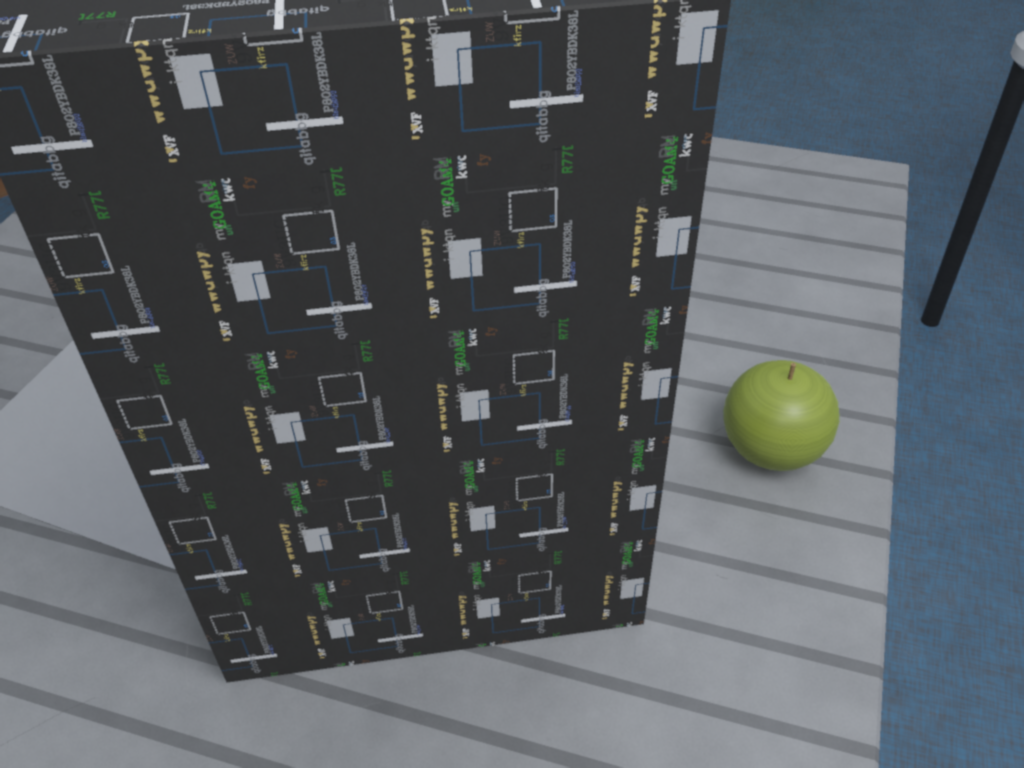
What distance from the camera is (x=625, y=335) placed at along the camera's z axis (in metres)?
0.342

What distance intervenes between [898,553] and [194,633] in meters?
1.007

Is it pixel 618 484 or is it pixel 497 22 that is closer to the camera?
pixel 497 22

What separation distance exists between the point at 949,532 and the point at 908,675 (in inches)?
8.85

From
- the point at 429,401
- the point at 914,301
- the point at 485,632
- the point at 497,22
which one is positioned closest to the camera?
the point at 497,22

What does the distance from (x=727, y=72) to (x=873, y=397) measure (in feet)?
5.555

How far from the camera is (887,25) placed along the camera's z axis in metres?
2.257

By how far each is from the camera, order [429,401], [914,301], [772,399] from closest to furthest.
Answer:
[429,401] → [772,399] → [914,301]

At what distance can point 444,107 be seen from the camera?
0.272 m

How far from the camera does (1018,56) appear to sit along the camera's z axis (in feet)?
4.067

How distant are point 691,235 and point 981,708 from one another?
100.5 cm

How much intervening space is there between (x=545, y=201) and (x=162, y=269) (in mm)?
115

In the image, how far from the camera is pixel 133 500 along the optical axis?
21.20 inches

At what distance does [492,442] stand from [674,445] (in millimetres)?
213

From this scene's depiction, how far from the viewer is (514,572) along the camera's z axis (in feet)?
1.419

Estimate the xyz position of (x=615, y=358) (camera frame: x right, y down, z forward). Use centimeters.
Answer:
(3.6, -0.9, 34.9)

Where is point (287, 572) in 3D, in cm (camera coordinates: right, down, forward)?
(-9.1, 7.7, 40.9)

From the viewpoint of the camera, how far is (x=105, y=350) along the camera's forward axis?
0.314 meters

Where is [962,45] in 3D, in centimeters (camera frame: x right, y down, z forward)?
(98.0, -73.6, 218.4)

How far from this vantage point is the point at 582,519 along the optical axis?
41.3cm

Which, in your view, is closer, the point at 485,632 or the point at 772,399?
the point at 485,632

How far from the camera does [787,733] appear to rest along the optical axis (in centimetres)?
44.1

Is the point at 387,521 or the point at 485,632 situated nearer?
the point at 387,521
